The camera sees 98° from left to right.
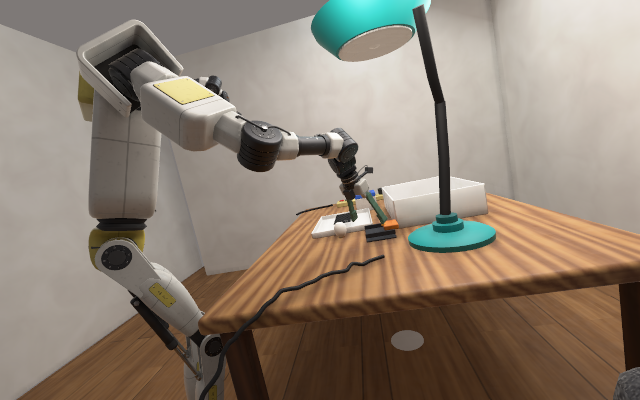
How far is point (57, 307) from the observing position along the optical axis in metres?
2.158

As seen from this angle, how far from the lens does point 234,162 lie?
3297 millimetres

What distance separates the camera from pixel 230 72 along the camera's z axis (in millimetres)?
3147

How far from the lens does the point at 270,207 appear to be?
130.84 inches

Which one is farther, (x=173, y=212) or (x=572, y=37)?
(x=173, y=212)

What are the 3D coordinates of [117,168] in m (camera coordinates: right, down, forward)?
(-0.586, -0.091, 0.816)

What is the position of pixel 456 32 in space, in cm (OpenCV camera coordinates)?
(135.8, -166.7, 280.6)

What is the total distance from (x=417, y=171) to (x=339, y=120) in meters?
1.011

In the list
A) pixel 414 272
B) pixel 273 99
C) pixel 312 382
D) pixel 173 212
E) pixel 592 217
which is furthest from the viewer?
pixel 173 212

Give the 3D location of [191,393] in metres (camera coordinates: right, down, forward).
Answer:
(-0.517, 0.779, 1.135)

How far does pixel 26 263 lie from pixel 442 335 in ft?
9.305

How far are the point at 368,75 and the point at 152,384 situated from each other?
10.243ft

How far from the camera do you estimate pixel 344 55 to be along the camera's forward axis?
3.381ft

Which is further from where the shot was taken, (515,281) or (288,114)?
(288,114)

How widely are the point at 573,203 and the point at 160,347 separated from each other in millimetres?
3279

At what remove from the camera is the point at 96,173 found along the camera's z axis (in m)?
0.790

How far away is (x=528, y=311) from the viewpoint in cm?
162.2

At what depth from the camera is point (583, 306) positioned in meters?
1.567

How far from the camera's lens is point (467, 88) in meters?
2.869

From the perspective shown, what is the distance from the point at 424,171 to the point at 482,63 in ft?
3.900

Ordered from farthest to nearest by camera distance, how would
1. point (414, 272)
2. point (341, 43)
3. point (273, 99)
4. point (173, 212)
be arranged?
point (173, 212)
point (273, 99)
point (341, 43)
point (414, 272)

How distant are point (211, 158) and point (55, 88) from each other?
1428 millimetres

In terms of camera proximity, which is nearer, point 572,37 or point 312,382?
point 312,382
